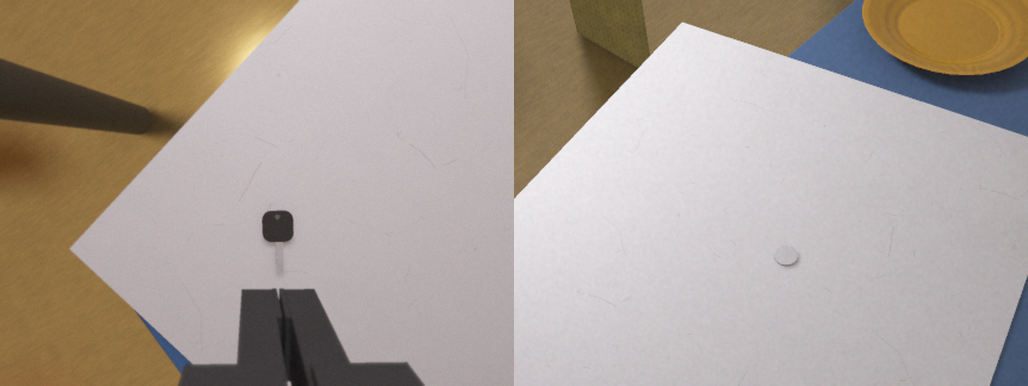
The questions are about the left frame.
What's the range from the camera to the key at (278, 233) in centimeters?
I'd estimate 24.8 centimetres.

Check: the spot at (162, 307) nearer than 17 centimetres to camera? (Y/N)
N.

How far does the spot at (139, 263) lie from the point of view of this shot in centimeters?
About 25.8 centimetres.

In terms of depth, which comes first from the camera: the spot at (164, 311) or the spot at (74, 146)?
Should be the spot at (164, 311).

